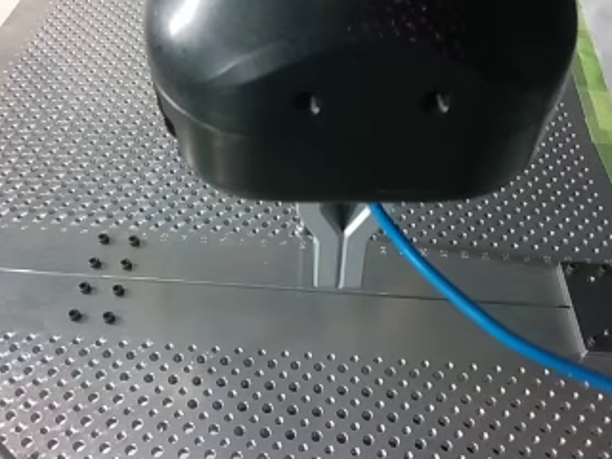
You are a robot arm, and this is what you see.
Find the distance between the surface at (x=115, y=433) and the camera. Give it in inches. about 17.4in
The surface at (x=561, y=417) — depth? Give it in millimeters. about 465mm
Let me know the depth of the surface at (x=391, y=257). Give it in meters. about 0.571m
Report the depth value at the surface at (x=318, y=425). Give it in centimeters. about 45.2cm
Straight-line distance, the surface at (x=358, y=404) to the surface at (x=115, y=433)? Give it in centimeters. about 19.2cm
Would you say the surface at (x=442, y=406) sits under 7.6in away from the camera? no
